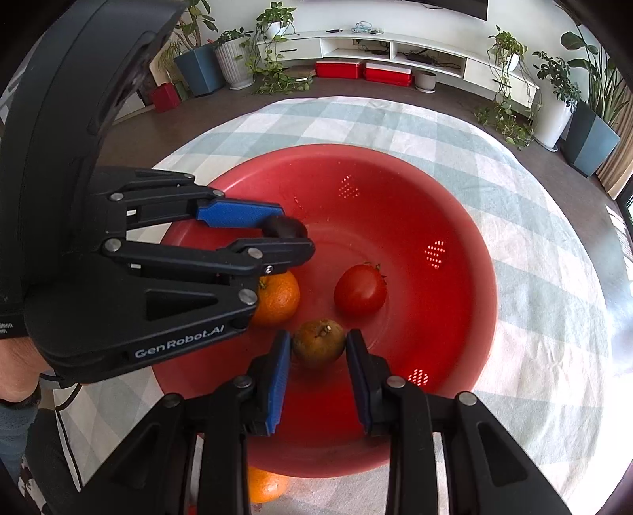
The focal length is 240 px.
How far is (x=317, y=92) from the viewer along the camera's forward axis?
1.335 m

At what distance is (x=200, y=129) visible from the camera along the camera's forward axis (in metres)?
1.330

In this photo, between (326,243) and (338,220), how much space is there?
21 mm

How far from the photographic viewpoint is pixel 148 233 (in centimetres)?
21.5

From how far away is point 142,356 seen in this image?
0.184ft

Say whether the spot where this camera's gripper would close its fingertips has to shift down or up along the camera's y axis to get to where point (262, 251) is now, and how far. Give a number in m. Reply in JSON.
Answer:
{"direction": "up", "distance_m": 0.048}

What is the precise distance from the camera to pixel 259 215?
15.1 cm

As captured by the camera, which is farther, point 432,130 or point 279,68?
point 279,68

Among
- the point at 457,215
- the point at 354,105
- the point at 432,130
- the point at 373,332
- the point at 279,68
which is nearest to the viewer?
the point at 457,215

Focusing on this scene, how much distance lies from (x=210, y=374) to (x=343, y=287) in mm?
92

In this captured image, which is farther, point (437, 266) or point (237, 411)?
point (437, 266)

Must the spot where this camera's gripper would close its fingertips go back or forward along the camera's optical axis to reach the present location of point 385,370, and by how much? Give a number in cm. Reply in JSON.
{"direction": "back", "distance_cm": 4.1}

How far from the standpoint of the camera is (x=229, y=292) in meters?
0.081

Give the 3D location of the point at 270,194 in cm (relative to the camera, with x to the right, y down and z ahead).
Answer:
(-3.5, -6.0, 17.2)

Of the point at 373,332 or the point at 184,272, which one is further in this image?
the point at 373,332

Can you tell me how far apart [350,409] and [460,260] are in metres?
0.100

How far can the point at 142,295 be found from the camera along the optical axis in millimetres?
61

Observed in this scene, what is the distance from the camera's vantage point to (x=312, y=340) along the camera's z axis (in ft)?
0.374

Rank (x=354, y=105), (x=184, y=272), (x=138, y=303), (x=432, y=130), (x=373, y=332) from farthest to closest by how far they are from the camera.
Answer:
(x=354, y=105), (x=432, y=130), (x=373, y=332), (x=184, y=272), (x=138, y=303)

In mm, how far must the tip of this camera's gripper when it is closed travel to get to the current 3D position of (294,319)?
34

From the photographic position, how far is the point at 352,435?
0.281 ft

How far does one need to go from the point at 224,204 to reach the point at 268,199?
49 mm

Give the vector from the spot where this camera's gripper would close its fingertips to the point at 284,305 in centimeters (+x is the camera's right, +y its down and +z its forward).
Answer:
(-2.0, -1.9, 1.2)

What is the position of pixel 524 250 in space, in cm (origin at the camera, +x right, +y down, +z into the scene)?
(19.4, -2.3, 16.4)

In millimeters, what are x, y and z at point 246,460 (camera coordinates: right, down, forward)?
(-19, 51, 51)

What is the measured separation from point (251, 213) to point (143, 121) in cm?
309.6

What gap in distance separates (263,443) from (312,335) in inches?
2.23
